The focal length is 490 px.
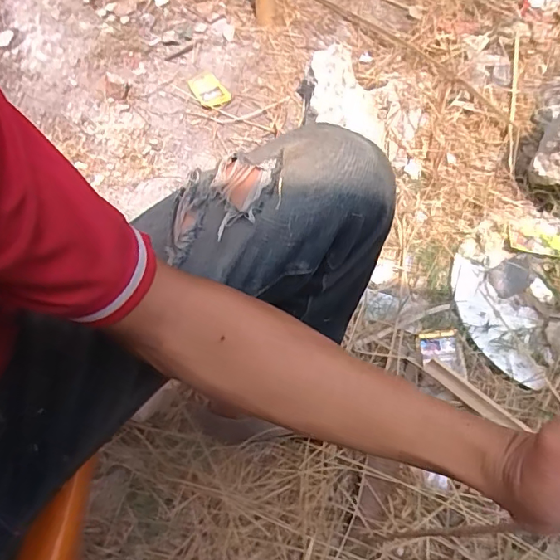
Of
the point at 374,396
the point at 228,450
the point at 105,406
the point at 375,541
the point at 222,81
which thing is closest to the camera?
the point at 374,396

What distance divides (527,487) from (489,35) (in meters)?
1.19

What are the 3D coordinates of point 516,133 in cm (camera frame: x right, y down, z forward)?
(50.4, -31.3, 105.4)

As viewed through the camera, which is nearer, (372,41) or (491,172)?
(491,172)

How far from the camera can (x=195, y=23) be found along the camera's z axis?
1.20 m

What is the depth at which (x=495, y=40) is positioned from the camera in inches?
45.67

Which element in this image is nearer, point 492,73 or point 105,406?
point 105,406

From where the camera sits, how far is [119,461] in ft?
2.42

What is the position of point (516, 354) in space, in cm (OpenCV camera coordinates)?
(39.7, 12.6, 82.9)

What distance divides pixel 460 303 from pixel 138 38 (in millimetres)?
941

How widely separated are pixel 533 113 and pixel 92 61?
3.251 feet

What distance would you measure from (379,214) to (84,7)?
3.713 feet

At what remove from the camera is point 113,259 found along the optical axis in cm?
31.9

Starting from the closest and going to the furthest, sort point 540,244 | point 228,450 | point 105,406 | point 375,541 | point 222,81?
point 105,406
point 375,541
point 228,450
point 540,244
point 222,81

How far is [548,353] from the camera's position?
33.07 inches

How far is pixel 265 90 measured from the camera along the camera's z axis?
1.12m

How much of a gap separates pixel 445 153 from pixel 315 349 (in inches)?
33.20

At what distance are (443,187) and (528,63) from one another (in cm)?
40.2

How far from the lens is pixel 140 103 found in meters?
1.10

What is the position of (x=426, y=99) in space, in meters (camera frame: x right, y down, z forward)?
(0.326, -0.404, 1.104)

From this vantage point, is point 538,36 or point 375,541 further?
point 538,36

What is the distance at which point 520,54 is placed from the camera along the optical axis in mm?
1157

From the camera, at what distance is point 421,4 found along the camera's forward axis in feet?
4.03
